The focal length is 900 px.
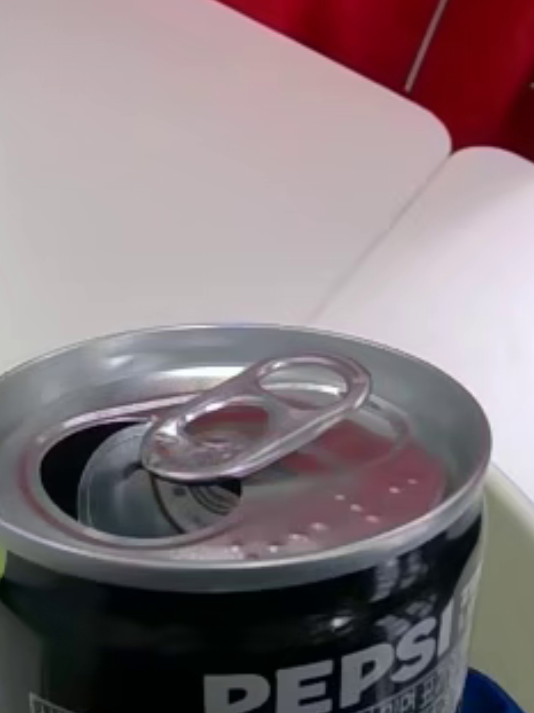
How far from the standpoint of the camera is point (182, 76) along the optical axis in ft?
2.164

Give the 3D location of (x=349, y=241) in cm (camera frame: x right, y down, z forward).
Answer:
(5.3, -7.4, 58.6)

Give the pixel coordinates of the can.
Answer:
(228,652)

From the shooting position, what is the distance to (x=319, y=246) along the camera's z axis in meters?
0.579

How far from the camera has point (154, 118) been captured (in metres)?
0.631

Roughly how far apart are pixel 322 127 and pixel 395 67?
9.8 cm

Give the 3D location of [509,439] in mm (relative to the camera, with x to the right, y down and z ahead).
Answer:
(137, 47, 513)

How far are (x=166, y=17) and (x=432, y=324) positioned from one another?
0.334 meters

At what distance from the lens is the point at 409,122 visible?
0.662m

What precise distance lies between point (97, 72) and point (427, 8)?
244 mm

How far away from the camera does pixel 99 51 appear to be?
0.665 meters

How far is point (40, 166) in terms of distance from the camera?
589mm

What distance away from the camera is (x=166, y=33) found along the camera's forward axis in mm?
688

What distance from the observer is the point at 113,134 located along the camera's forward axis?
615mm

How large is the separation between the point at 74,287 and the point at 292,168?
17.8 cm
